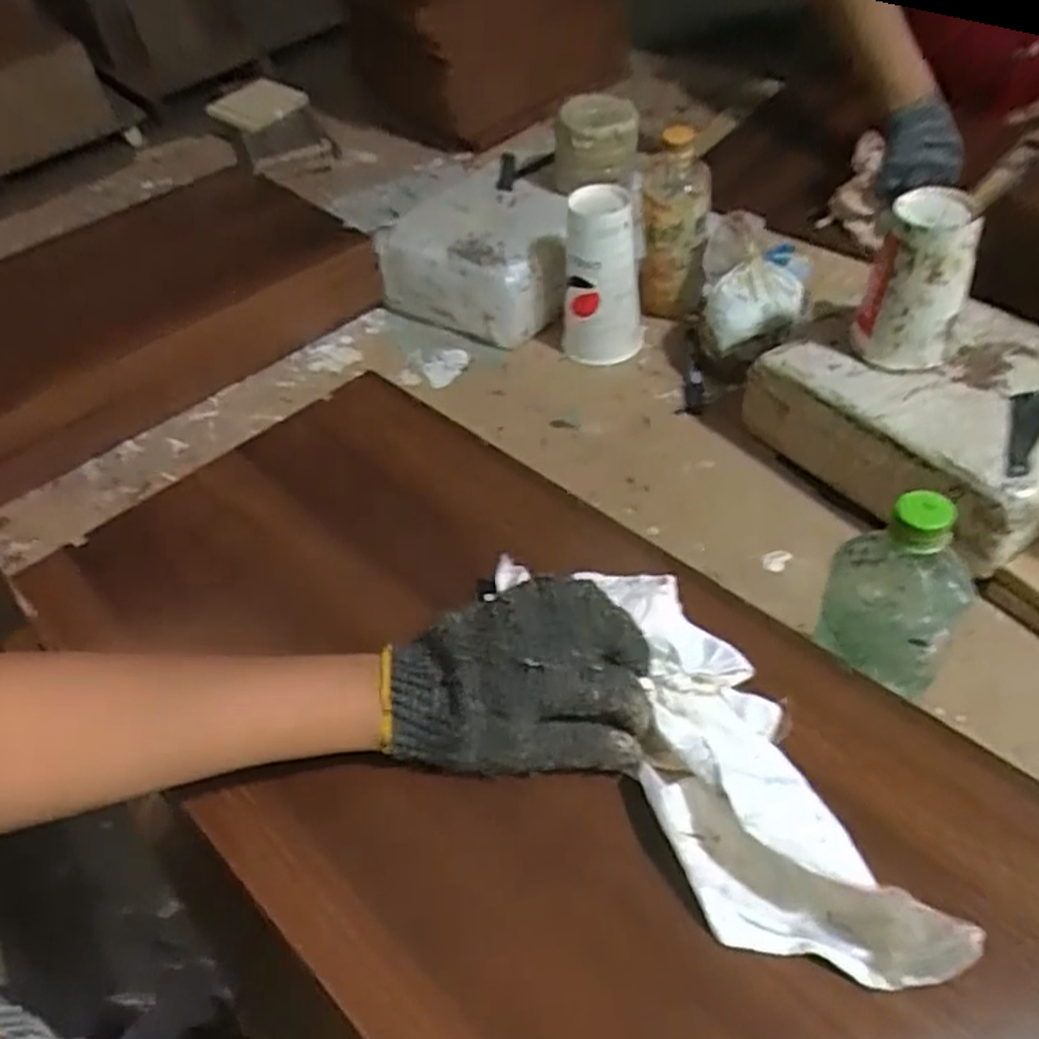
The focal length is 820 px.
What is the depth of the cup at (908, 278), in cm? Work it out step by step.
Edges: (951, 188), (889, 371)
True size ~ 15.1 cm
Apparent size = sqrt((951 - 889)**2 + (371 - 188)**2) = 193 px
Distance from the camera = focal length * true size / apparent size = 820 * 15.1 / 193 = 64.2 cm
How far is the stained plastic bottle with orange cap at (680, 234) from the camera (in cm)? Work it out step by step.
Edges: (679, 124), (673, 320)
True size ~ 19.4 cm
Apparent size = sqrt((679 - 673)**2 + (320 - 124)**2) = 196 px
Distance from the camera = focal length * true size / apparent size = 820 * 19.4 / 196 = 81.2 cm
